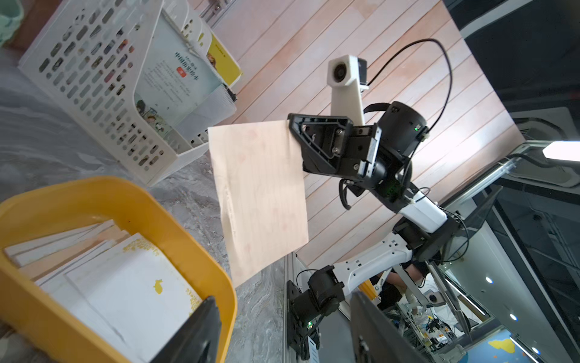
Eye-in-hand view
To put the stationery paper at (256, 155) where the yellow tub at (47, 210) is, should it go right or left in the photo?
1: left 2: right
1: left
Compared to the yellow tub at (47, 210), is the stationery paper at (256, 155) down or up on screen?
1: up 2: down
1: up
